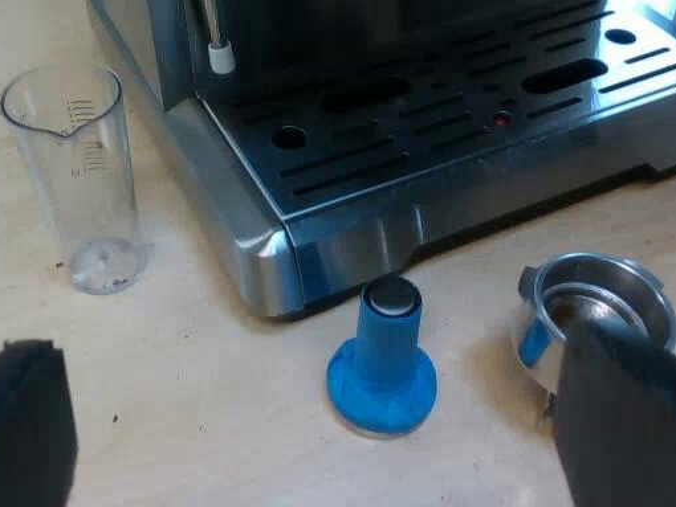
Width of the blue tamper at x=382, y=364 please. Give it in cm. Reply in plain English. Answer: The width across the blue tamper at x=382, y=364 works out to 4.5 cm.
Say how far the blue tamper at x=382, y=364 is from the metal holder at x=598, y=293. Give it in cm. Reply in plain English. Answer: The blue tamper at x=382, y=364 and the metal holder at x=598, y=293 are 10.2 cm apart.
